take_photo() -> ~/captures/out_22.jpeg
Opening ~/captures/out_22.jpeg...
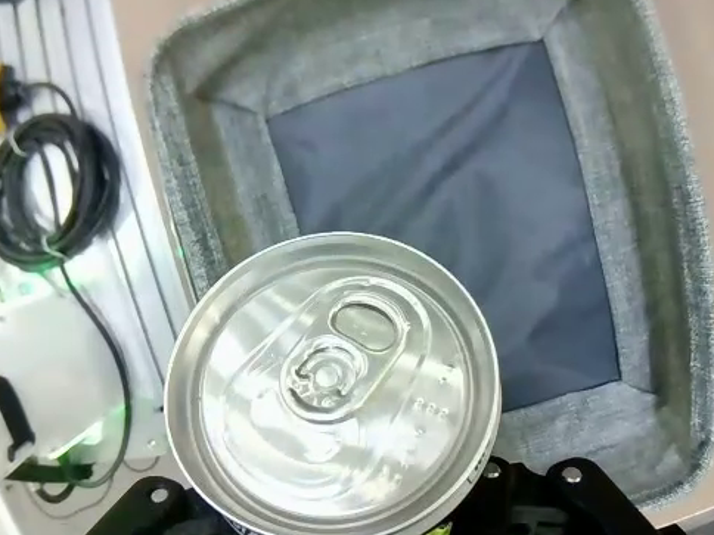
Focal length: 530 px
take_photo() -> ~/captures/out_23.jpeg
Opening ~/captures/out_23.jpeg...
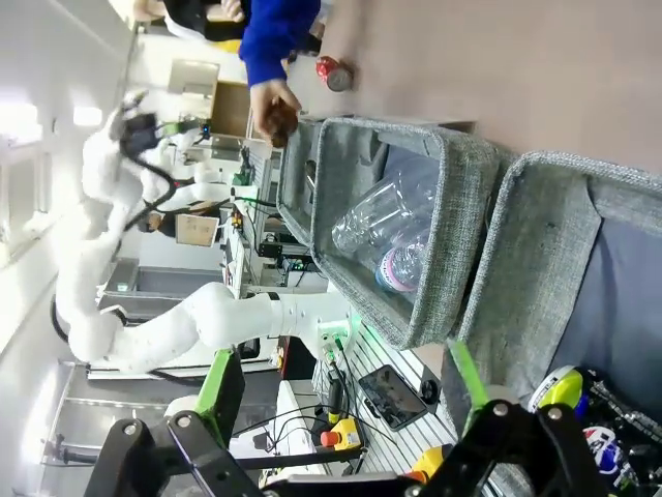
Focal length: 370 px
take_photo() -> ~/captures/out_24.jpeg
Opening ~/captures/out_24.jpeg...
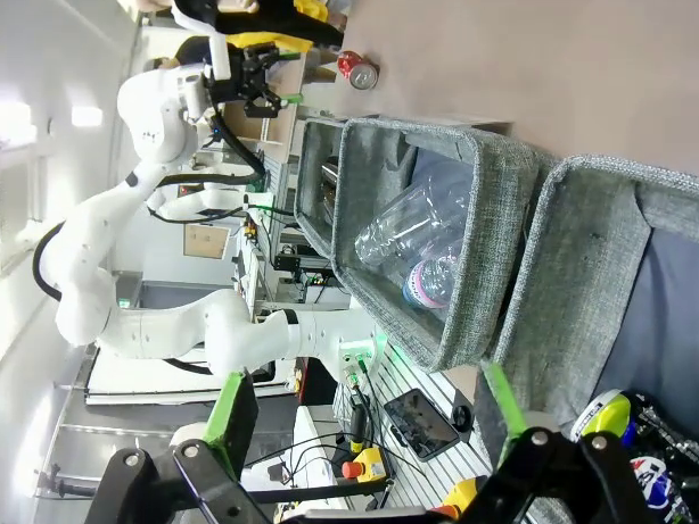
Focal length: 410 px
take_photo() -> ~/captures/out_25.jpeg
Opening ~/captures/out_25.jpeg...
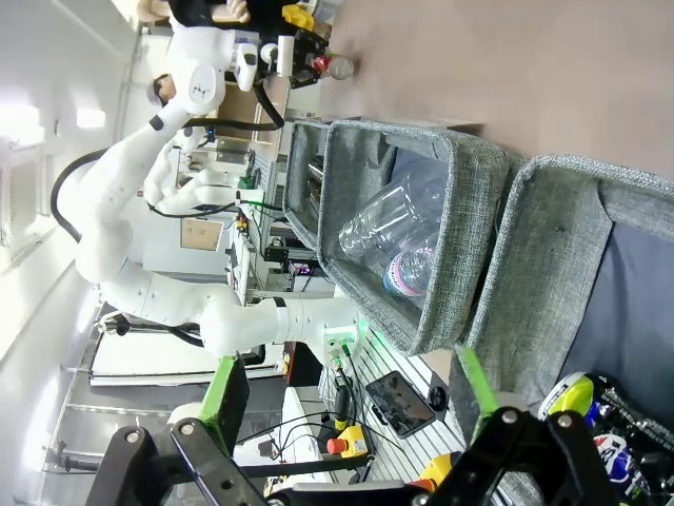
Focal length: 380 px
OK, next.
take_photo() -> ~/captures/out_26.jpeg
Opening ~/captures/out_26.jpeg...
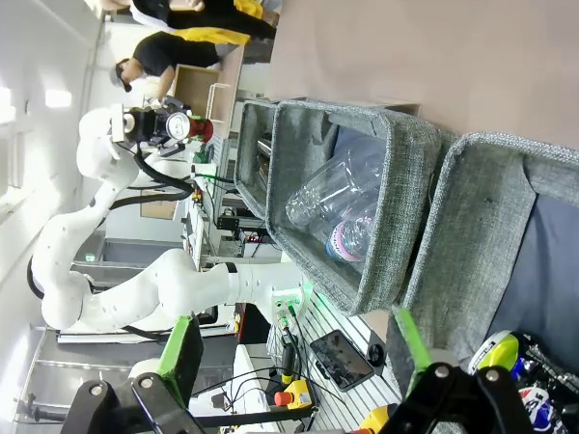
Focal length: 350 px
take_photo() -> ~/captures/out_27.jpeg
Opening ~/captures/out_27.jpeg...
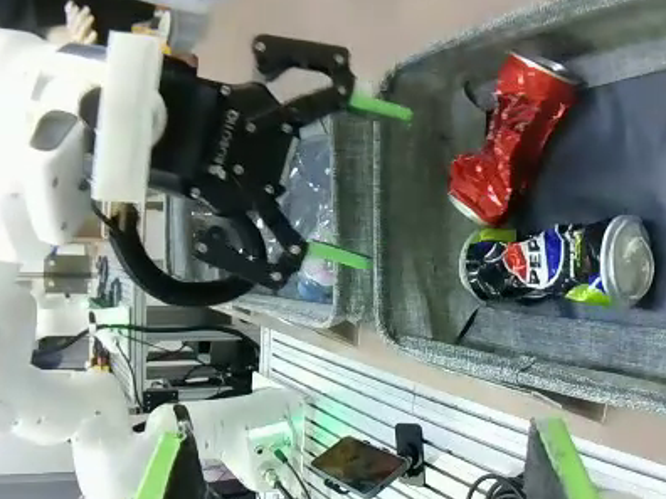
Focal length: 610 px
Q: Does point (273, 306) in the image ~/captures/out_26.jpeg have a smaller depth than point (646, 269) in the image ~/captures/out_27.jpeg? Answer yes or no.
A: no
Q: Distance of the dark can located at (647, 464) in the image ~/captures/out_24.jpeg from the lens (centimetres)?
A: 18 cm
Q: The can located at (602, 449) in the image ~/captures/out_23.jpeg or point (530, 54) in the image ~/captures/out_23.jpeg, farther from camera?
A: point (530, 54) in the image ~/captures/out_23.jpeg
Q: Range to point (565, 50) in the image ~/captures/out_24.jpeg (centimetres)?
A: 31 cm
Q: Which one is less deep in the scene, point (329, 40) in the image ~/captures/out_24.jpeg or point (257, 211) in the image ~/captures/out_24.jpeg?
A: point (329, 40) in the image ~/captures/out_24.jpeg
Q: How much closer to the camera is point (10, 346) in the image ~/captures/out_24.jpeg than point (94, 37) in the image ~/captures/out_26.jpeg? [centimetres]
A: 200 cm
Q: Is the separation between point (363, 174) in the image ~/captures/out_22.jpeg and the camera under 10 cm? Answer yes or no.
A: no
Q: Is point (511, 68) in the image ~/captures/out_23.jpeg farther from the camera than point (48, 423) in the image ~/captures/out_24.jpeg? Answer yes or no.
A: no
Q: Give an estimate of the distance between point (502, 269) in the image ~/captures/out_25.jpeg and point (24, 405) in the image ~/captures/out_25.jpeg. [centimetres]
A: 330 cm
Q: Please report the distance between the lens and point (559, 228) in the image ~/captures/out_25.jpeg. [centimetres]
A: 26 cm
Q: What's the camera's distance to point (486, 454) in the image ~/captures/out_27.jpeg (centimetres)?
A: 66 cm
